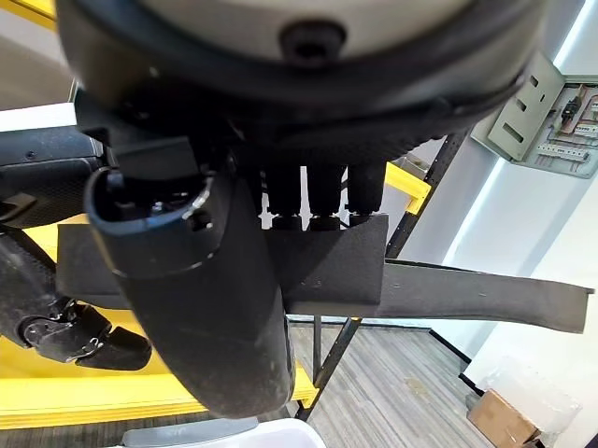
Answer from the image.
(1) Depth-wise, point 4,414 or point 526,318: which comes first?
a) point 526,318
b) point 4,414
Solution: a) point 526,318
(2) Who's farther from the camera here, point 575,118 or point 368,422?
a) point 575,118
b) point 368,422
Solution: a) point 575,118
(3) Point 370,56 is how far from the camera?
a) 0.04m
b) 0.15m
c) 0.08m
Solution: a) 0.04m
(4) Which has the larger distance to the camera, point 417,355 or point 164,331?
a) point 417,355
b) point 164,331
Solution: a) point 417,355
(5) how far away is point 164,331 from point 368,422
a) 0.30m
b) 0.81m
c) 0.50m
d) 1.33m
Solution: d) 1.33m
(6) How far is it from point 370,56 over to point 575,118?
a) 1.82m
b) 2.63m
Solution: b) 2.63m
